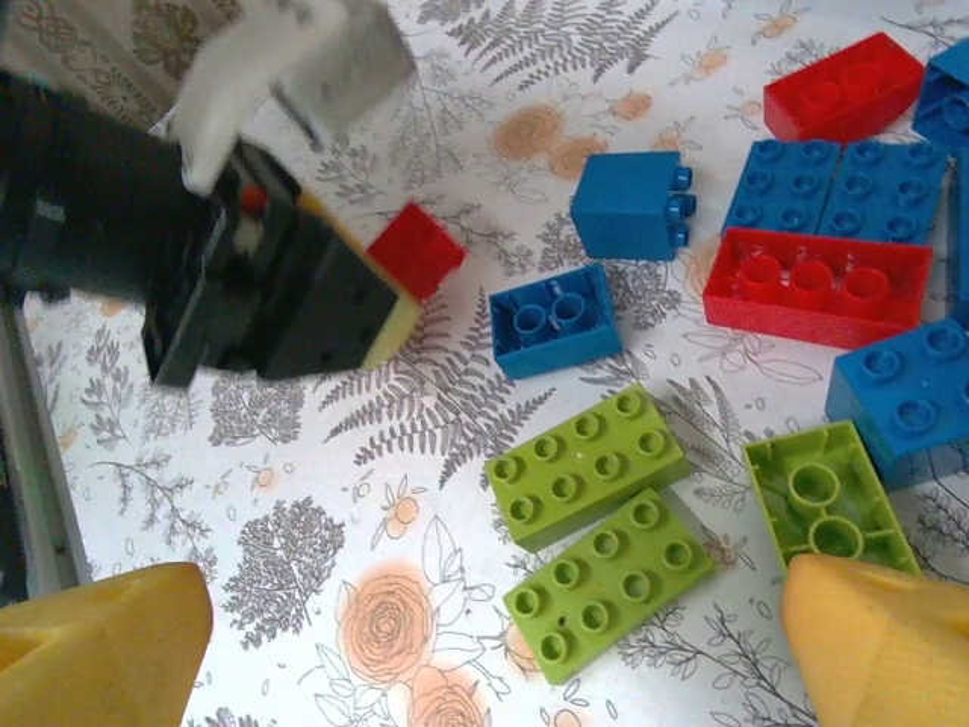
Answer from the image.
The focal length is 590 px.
> To shrink the gap between the long red lego near (828, 291) and the blue lego near (553, 324), which way in the picture should the long red lego near (828, 291) be slid, left or right?
left
> If a robot sorting these two by position mixed up its rule and ordered them right-to-left instead of left-to-right, which comes first, the long red lego near (828, 291) or the green lego near (567, 477)?
the long red lego
> With image rows numbered from the top starting at zero, is the row number of the blue lego near (553, 324) smaller than that of the green lego near (567, 477)?
yes
